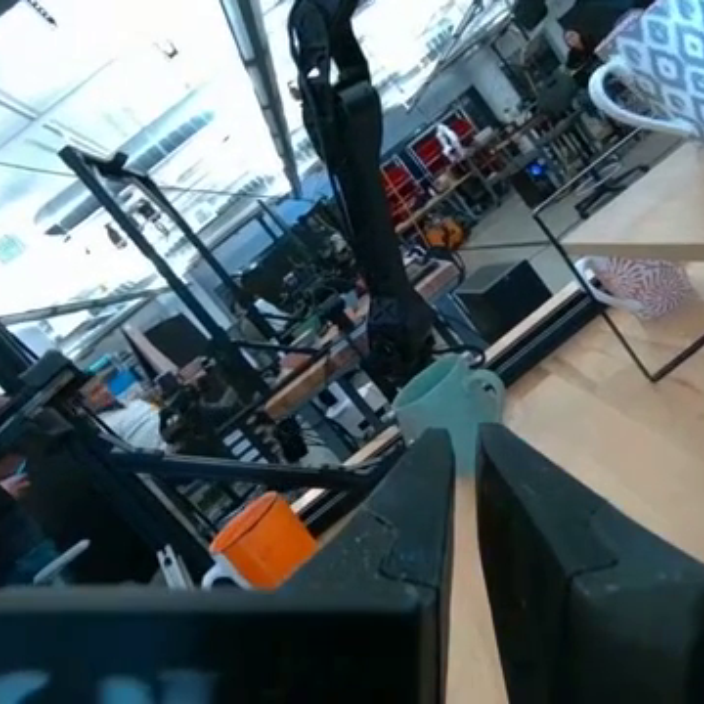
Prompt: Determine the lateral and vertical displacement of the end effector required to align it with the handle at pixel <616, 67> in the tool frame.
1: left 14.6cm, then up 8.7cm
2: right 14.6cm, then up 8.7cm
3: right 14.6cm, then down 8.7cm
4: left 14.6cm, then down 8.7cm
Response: 2

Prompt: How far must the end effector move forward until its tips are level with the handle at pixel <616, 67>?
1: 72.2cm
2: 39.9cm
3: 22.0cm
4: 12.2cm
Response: 2

